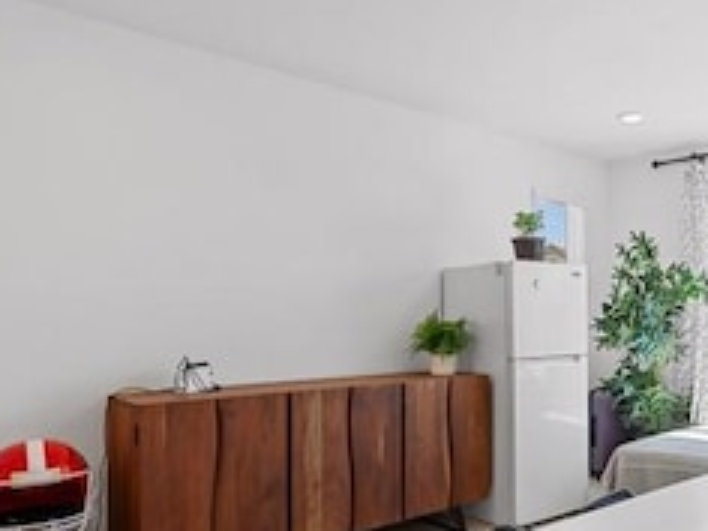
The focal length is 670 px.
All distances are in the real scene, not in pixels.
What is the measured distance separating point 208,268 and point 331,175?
0.84 m

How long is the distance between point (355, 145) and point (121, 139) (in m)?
1.16

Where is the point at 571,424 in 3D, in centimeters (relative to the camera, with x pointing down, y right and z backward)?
(99, 137, -387)

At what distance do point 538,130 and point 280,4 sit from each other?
81.9 inches

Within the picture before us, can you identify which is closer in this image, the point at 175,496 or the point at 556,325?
the point at 175,496

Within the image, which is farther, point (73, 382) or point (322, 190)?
point (322, 190)

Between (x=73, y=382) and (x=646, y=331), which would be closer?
(x=73, y=382)

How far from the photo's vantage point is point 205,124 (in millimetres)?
3544

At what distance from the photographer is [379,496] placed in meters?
3.33

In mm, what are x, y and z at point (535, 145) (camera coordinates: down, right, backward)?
(-844, 1344, -4649)

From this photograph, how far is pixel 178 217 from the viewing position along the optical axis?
3.45 m

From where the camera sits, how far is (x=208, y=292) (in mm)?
3495

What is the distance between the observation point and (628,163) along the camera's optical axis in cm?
488

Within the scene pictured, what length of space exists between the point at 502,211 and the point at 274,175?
5.15ft

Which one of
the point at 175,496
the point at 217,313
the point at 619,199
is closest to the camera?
the point at 175,496

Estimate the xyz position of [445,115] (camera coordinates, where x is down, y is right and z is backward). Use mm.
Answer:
(-916, 641, -4235)

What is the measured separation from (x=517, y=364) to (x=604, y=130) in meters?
1.74

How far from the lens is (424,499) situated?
11.4 ft

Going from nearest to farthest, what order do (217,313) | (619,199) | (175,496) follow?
(175,496) → (217,313) → (619,199)

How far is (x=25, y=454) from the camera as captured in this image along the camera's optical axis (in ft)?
9.44

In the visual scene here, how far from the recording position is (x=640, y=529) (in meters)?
1.92

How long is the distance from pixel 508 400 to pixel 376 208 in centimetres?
133

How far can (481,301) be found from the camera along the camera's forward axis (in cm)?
384
